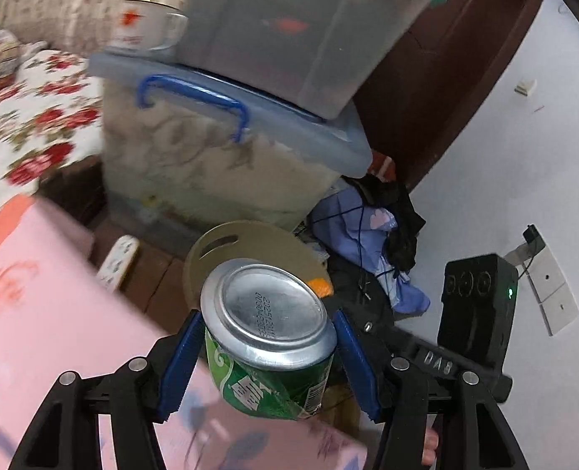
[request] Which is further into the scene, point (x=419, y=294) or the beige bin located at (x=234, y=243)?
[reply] Point (x=419, y=294)
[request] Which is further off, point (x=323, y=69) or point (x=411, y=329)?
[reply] Point (x=411, y=329)
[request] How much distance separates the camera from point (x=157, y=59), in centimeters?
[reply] 26.7 centimetres
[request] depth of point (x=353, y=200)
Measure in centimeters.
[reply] 66.5 centimetres
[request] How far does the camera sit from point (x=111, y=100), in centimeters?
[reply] 28.3 centimetres
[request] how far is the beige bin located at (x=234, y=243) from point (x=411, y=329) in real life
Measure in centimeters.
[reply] 67.9 centimetres
